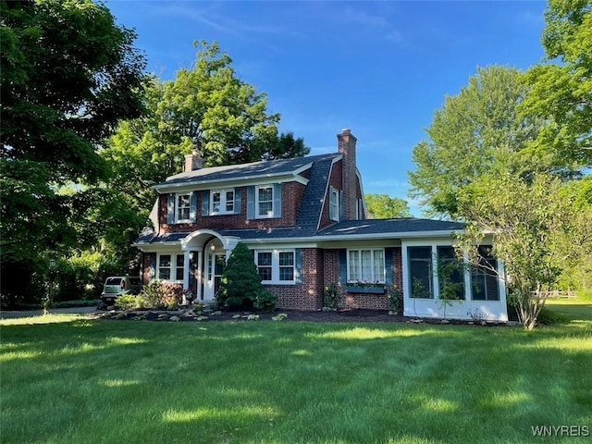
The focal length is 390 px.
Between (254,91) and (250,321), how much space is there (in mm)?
23063

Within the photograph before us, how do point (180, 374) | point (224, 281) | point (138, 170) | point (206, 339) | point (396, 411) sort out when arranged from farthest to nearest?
point (138, 170) > point (224, 281) > point (206, 339) > point (180, 374) > point (396, 411)

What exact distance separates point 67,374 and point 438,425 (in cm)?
535

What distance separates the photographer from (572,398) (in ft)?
15.3

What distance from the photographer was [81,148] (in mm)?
9641

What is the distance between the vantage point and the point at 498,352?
709 cm

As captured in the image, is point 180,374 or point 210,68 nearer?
point 180,374

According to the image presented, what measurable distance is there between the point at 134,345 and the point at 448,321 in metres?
9.03

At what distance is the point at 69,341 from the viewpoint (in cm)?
862

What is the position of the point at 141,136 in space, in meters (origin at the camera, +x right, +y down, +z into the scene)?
(-11.41, -6.30, 29.05)

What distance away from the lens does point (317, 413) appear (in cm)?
432

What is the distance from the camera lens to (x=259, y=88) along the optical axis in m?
31.5

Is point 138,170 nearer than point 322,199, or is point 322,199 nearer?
point 322,199

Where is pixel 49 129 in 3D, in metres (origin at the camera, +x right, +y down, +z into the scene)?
(-5.80, -2.19, 9.27)

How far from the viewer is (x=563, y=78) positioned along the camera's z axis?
45.2ft

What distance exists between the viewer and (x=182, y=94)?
28.8m

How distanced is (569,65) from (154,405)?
1711 centimetres

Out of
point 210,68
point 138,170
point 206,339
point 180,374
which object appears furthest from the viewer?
point 210,68

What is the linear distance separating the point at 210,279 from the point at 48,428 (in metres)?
13.7

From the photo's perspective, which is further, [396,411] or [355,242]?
[355,242]

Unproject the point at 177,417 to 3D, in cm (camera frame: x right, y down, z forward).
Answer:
(-125, 206, 415)

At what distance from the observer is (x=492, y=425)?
3939 millimetres

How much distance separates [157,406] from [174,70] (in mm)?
30715
